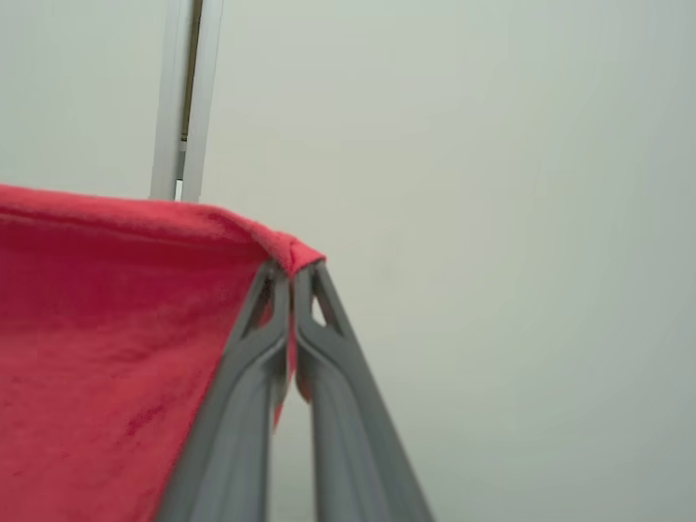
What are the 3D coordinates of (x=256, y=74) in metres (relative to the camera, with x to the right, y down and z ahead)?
(-0.137, -0.286, 0.676)

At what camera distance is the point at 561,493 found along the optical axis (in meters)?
0.795

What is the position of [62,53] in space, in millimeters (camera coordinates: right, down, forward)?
(-455, -333, 658)

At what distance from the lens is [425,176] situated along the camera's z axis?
712mm

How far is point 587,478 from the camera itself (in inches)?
31.21

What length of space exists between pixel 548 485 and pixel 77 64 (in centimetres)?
100.4

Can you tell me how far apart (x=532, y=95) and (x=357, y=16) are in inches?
11.21

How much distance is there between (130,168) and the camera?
0.690 m

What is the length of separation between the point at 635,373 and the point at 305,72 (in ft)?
2.218

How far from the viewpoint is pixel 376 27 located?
67.9 centimetres

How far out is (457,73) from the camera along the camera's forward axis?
27.47 inches

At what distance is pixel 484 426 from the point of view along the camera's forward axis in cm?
77.1

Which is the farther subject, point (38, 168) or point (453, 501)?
point (453, 501)

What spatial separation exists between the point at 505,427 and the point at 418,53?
58.8 cm

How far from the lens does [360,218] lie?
2.337 feet

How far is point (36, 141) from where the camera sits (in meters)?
0.676

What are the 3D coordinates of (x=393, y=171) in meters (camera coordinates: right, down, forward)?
(0.069, -0.136, 0.708)

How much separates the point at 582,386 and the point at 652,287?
7.09 inches

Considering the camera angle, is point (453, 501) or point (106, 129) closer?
point (106, 129)

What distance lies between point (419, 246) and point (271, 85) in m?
0.334
